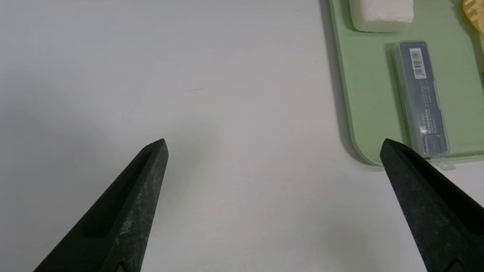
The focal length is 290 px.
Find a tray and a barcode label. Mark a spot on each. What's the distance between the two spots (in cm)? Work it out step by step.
Tray: at (441, 26), depth ~ 32.9 cm
Barcode label: at (415, 52), depth ~ 30.3 cm
Offset in the image plane ~ 6.0 cm
Depth offset = 32.9 - 30.3 = 2.6 cm
Straight-line distance = sqrt(offset in the image plane**2 + depth offset**2) = sqrt(6.0**2 + 2.6**2) = 6.5 cm
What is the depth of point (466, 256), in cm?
7.4
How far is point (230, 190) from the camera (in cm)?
27.2
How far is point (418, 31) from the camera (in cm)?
32.4
